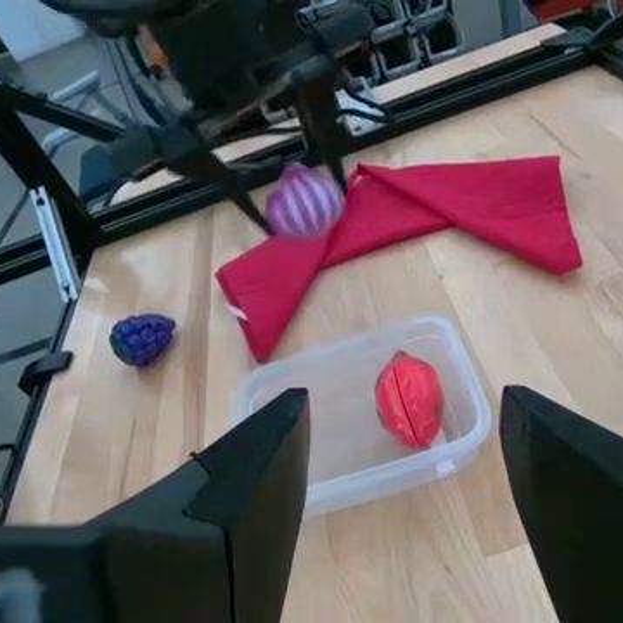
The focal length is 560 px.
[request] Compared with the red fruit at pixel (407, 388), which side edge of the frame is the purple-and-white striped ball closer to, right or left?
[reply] Left.
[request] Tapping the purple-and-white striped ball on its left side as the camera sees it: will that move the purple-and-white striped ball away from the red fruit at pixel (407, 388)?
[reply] No.
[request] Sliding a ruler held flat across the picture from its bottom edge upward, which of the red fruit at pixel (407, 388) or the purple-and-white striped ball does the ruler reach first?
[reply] The red fruit.
